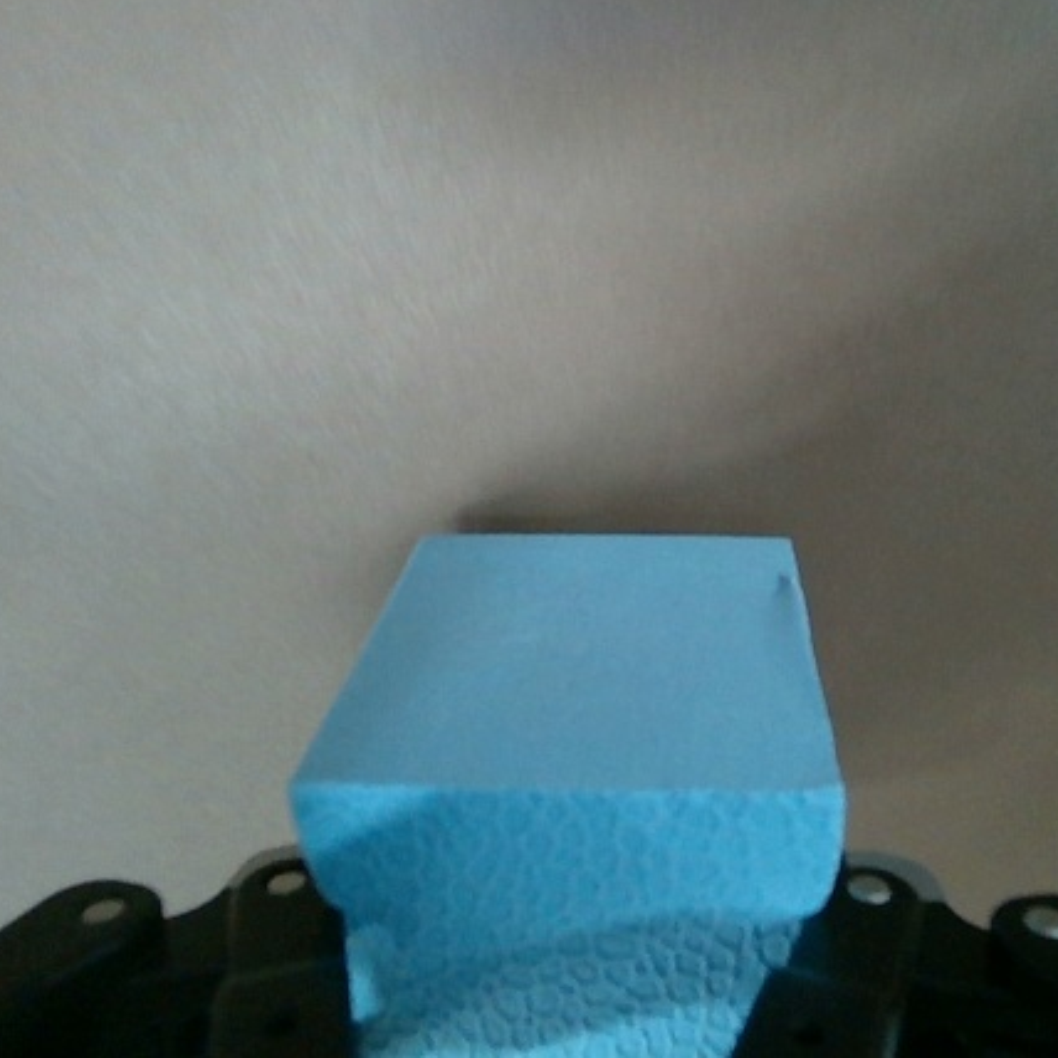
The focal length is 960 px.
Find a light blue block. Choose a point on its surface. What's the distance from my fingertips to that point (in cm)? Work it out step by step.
Where the fingertips would meet: at (602, 837), depth ≈ 16.4 cm
Light blue block: at (569, 804), depth ≈ 10.4 cm
Ahead = object depth - fingertip depth = 10.4 - 16.4 = -6.0 cm
Right of the fingertips ≈ 0.0 cm
Down from the fingertips ≈ -2.6 cm
Distance = sqrt(ahead^2 + right^2 + down^2) = sqrt((-6.0)^2 + 0.0^2 + (-2.6)^2) = 6.5 cm
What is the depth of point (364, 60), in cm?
14.0
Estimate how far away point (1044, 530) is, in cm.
16.3
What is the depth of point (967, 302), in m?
0.150
